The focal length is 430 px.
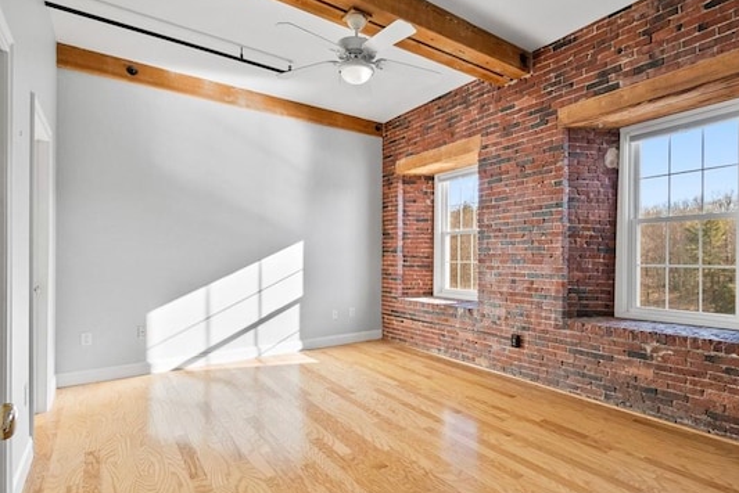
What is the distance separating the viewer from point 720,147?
3029 millimetres

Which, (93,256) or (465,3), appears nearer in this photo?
(465,3)

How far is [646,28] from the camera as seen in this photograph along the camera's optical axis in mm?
3033

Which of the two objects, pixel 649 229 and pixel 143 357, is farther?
pixel 143 357

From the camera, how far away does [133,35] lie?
3.63 m

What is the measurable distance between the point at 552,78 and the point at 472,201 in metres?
1.78

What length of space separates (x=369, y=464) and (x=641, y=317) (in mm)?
2603

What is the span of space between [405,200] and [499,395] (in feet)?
9.58

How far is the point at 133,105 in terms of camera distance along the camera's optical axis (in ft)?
13.5

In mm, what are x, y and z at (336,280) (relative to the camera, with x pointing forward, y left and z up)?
(5394, 411, -436)

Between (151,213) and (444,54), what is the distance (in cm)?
305

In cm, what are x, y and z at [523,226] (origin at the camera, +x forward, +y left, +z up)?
(388, -142, 18)

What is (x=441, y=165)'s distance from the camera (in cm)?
509

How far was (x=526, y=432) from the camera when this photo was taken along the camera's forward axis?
2672mm

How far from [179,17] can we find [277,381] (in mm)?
3053

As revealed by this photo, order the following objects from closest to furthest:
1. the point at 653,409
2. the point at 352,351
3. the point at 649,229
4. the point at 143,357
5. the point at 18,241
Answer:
1. the point at 18,241
2. the point at 653,409
3. the point at 649,229
4. the point at 143,357
5. the point at 352,351

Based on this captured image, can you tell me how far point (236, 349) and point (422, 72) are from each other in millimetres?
3465

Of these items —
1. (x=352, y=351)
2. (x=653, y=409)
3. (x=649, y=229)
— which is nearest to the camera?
(x=653, y=409)

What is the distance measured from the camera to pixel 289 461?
2.34m

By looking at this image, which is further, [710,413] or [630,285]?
[630,285]

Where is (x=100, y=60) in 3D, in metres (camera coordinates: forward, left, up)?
(3.95, 2.36, 1.64)

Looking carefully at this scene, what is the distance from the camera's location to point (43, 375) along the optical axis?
124 inches

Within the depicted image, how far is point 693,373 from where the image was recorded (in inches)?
106
